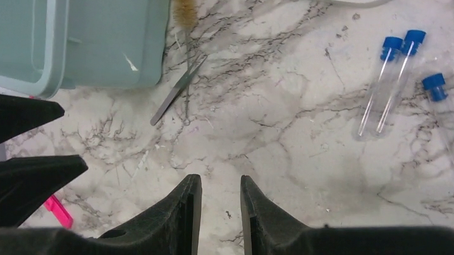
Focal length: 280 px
Q: Scanning this image left to right, as in English, would you reach the teal bin at (54, 53) before or after the centre?
A: before
Q: Scanning sideways across the image, starting from which edge, left or right, would the teal bin at (54, 53) turn up later?
A: right
